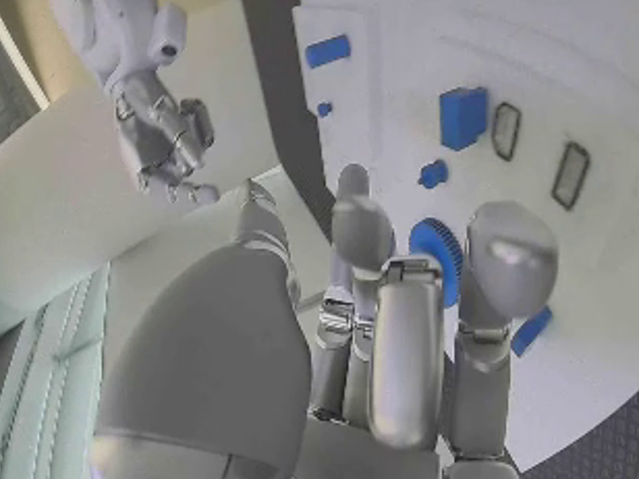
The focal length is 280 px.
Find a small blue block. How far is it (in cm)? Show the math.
Position in the image: (461, 110)
Edge pixels: (463, 90), (463, 148)
Size in pixels = 148 - 90 = 58 px
Actual size ≈ 2.2 cm
Depth = focal length · actual size / size in pixels = 280 · 2.2 / 58 = 10.6 cm
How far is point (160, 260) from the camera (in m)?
1.510
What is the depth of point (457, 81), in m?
0.129
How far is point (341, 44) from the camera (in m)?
0.202
